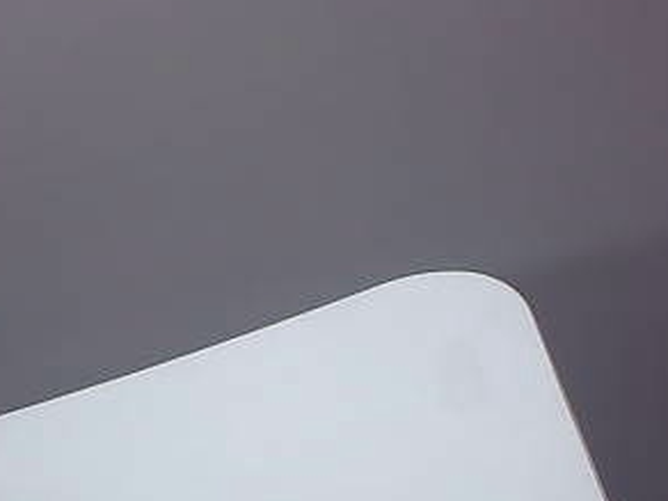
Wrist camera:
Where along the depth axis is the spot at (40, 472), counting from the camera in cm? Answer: 44.3 cm.
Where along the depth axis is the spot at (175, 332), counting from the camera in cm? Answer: 84.7 cm.
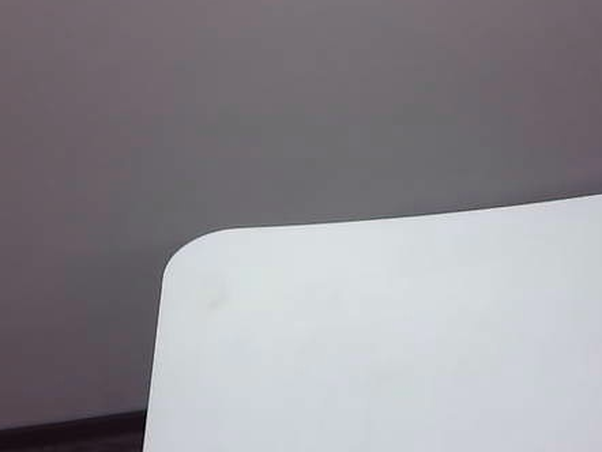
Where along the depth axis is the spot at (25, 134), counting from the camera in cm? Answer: 78.9 cm.
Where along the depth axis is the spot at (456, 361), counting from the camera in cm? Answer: 35.2 cm.
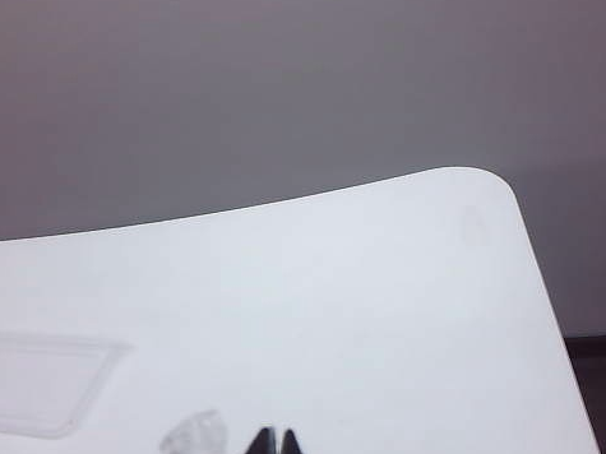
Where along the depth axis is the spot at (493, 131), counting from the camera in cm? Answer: 75.1 cm.
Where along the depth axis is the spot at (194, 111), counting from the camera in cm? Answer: 79.9 cm.
